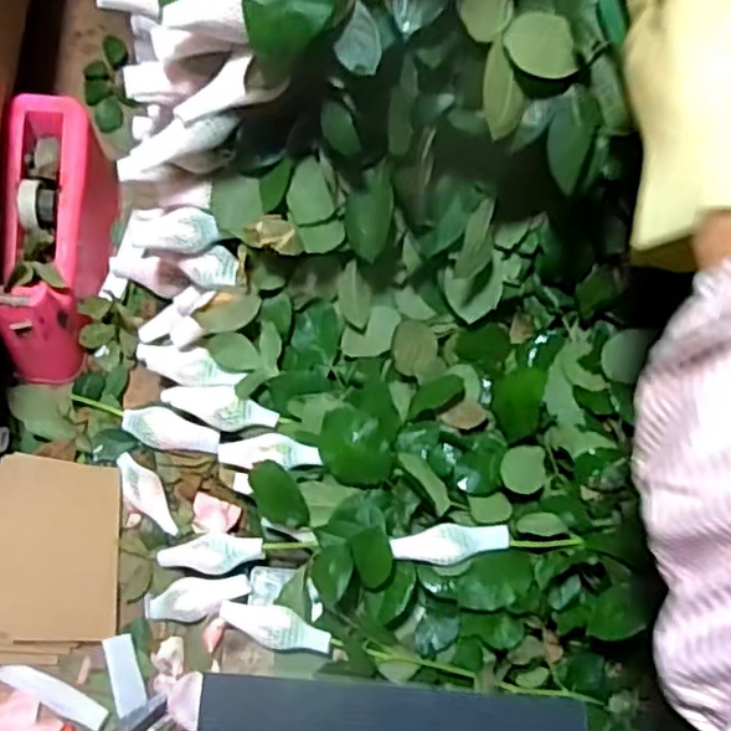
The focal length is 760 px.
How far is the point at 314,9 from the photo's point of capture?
0.440m

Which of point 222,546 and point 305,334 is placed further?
point 305,334

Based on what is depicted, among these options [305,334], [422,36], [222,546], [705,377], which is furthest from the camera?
[305,334]

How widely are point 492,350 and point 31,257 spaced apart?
37.2 centimetres

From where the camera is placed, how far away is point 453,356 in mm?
620

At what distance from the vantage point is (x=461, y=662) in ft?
1.766

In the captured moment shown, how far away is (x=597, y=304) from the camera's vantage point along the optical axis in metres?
0.604

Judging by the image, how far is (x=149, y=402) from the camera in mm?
627

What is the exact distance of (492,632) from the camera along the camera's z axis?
0.523 m

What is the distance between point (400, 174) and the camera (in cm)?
54.0

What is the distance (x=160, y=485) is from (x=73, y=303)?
0.532 ft

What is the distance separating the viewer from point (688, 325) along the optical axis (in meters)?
0.373

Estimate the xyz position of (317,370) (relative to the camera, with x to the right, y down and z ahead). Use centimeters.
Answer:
(-4.1, 0.9, 59.5)

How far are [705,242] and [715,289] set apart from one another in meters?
0.022

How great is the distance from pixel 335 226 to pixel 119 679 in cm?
37.5

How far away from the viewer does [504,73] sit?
0.471m

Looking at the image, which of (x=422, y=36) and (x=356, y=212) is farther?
(x=356, y=212)

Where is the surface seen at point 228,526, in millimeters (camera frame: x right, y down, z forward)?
(-110, 130, 579)

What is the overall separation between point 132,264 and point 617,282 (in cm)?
39.1

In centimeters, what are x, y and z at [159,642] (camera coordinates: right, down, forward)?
(-16.3, 21.8, 55.0)

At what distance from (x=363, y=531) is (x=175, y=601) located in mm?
159

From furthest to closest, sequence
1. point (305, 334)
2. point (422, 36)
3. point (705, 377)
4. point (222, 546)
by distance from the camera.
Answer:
point (305, 334)
point (222, 546)
point (422, 36)
point (705, 377)

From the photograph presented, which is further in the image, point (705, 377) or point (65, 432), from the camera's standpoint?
point (65, 432)
